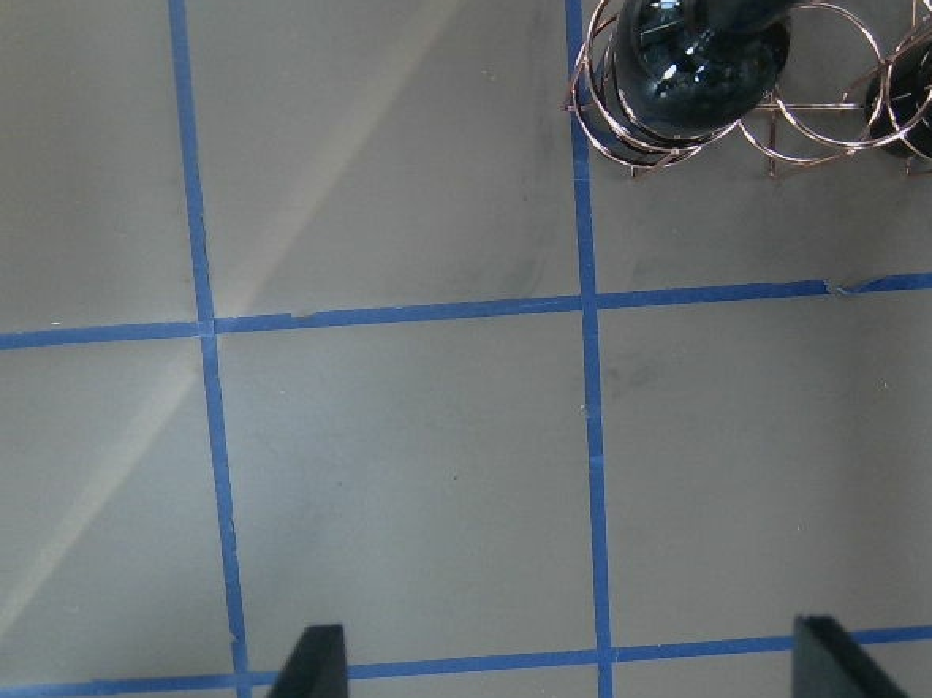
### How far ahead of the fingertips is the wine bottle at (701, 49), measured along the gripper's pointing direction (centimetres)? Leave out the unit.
13.5

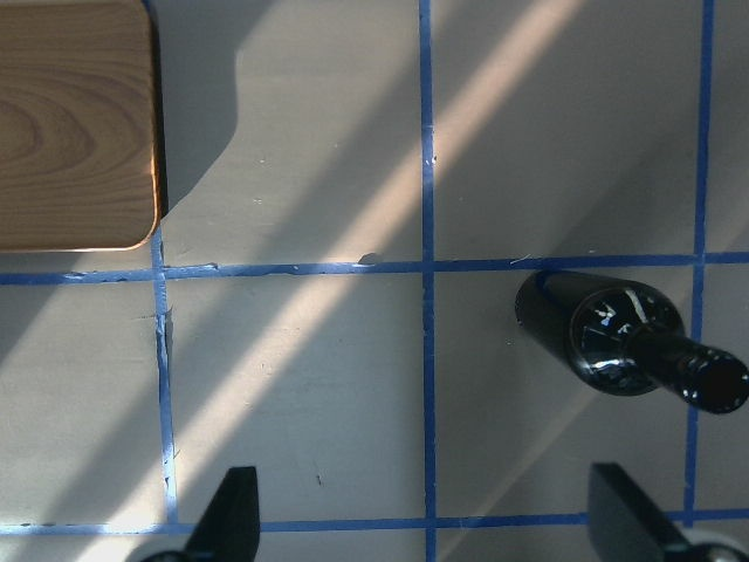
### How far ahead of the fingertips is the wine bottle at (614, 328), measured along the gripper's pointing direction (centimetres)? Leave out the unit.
16.0

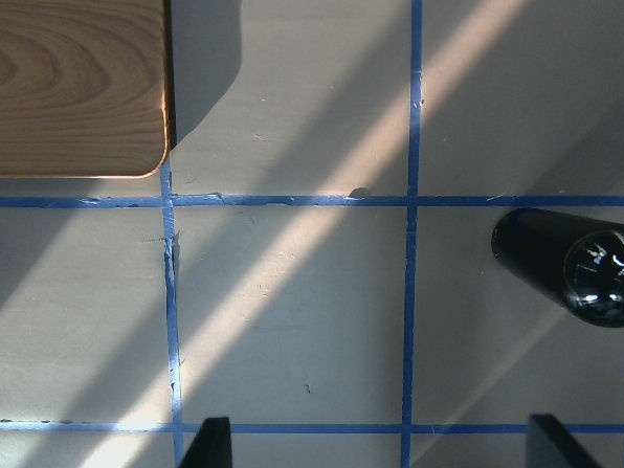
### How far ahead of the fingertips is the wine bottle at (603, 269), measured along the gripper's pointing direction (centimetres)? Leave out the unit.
15.0

